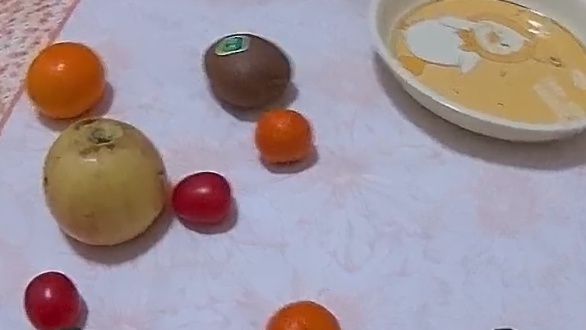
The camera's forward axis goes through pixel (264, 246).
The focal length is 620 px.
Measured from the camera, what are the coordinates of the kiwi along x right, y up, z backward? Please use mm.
(-21, 73, -386)
